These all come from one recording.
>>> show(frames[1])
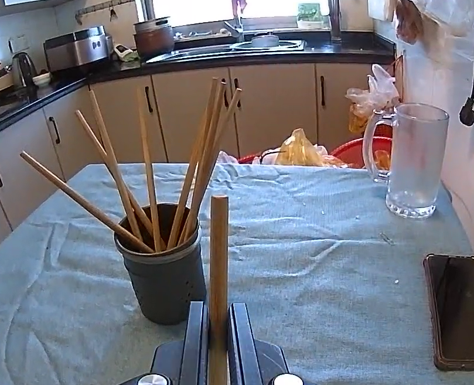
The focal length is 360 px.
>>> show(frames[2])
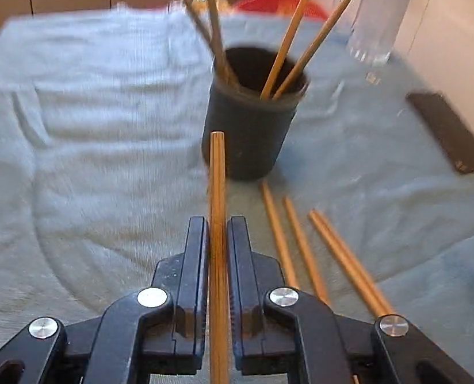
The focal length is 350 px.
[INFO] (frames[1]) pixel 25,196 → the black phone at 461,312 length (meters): 1.44
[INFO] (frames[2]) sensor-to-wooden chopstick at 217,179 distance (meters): 0.14
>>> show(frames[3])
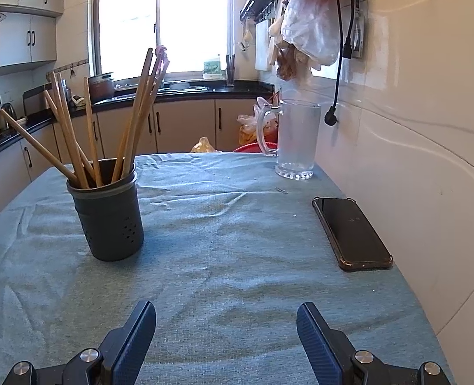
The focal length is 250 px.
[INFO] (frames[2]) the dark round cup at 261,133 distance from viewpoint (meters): 0.29
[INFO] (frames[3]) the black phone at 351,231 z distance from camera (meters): 0.32
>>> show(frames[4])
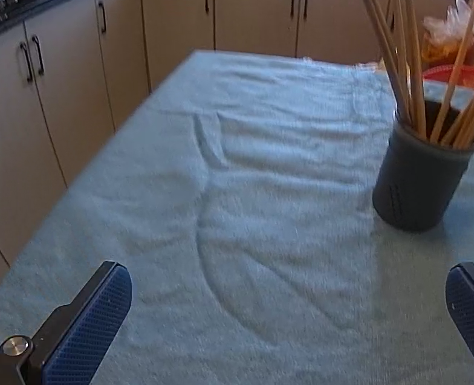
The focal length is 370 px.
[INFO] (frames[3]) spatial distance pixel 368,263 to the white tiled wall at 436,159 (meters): 0.23
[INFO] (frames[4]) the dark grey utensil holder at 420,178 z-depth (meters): 0.28
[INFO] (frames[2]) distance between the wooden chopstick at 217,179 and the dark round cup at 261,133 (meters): 0.16
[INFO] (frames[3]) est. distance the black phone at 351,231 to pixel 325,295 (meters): 0.12
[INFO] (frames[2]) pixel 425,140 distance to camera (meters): 0.42
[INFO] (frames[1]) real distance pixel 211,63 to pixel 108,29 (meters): 0.99
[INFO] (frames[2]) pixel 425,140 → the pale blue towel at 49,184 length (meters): 0.45
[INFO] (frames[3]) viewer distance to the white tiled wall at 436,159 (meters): 0.32
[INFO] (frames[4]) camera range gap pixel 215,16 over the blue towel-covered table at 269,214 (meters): 1.14
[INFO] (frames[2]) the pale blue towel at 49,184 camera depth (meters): 0.29
